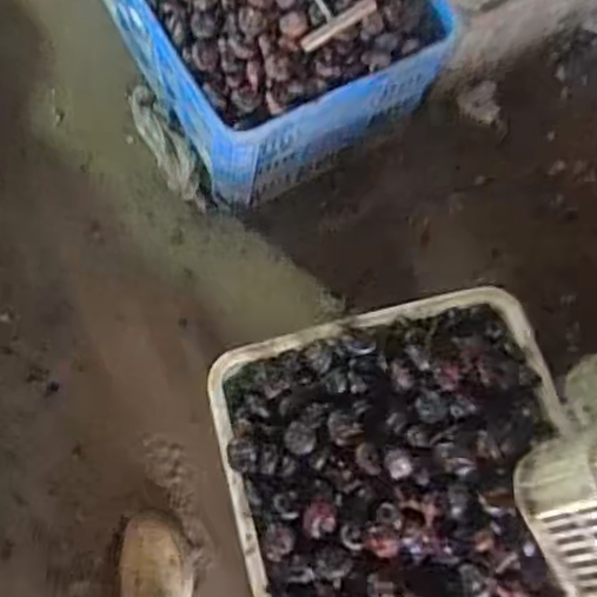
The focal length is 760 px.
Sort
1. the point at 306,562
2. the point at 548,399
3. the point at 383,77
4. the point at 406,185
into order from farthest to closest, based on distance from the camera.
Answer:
the point at 406,185
the point at 383,77
the point at 548,399
the point at 306,562

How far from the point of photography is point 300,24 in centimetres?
107.9

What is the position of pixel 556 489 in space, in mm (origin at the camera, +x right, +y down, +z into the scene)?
(272, 199, 881)

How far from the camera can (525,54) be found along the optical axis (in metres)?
1.502

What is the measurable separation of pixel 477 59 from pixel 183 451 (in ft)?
2.827

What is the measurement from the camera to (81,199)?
1.368 metres

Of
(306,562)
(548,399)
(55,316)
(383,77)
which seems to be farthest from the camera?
(55,316)

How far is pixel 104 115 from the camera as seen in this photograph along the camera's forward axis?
1.403m

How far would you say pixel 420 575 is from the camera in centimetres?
91.6

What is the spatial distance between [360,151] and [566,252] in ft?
1.370

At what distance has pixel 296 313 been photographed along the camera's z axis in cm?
131.8

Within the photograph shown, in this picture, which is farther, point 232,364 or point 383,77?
point 383,77

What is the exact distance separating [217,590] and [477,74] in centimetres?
101.4

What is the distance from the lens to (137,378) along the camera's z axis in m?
1.300

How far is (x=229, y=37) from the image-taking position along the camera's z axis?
108.4 centimetres

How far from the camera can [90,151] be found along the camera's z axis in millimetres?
1397

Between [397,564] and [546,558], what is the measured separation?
0.158 meters

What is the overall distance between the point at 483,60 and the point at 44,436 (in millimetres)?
1028

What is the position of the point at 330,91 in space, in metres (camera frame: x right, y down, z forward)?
(0.048, -0.309, 1.112)

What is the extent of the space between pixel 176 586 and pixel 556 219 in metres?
0.914

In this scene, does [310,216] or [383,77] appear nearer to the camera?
[383,77]

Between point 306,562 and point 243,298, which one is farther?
point 243,298

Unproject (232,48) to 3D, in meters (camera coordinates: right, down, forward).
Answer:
(-0.096, -0.369, 1.081)
